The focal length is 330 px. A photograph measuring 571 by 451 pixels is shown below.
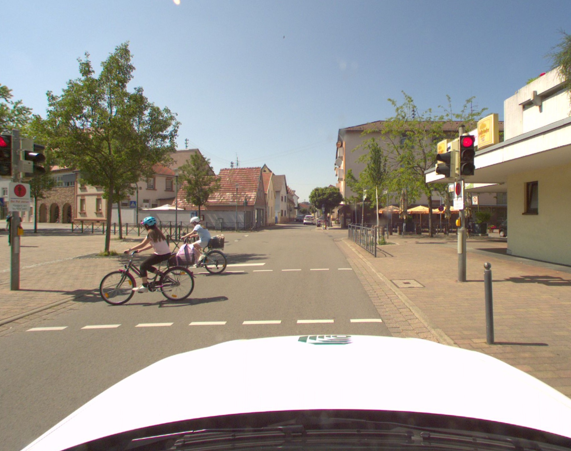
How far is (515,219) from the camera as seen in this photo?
9979 mm

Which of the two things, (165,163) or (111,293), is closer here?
(111,293)

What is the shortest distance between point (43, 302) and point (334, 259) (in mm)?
7418

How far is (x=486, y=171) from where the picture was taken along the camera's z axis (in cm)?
965

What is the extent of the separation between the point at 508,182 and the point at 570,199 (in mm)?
2683

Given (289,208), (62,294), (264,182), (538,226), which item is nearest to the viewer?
(62,294)

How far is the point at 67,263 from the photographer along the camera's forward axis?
37.8ft

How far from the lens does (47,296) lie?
674 centimetres

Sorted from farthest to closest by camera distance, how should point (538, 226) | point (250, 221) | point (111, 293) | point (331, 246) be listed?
point (250, 221)
point (331, 246)
point (538, 226)
point (111, 293)

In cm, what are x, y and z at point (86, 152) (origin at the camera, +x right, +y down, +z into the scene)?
(-647, -240, 1144)

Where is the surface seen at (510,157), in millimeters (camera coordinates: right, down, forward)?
(5386, -1595, 7153)

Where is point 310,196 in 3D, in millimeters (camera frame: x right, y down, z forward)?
(3237, -3455, 38968)

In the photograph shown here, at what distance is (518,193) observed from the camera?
9.77 metres

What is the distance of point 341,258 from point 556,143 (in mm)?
6606

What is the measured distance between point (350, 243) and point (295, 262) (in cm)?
706

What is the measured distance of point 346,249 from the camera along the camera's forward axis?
14.3 metres

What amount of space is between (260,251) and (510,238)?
32.1 ft

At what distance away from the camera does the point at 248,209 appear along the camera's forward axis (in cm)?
3900

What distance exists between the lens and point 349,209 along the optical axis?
132ft

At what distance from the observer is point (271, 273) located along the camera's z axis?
27.6ft

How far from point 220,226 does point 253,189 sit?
712cm

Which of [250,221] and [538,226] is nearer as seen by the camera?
[538,226]

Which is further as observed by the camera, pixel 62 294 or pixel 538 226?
pixel 538 226
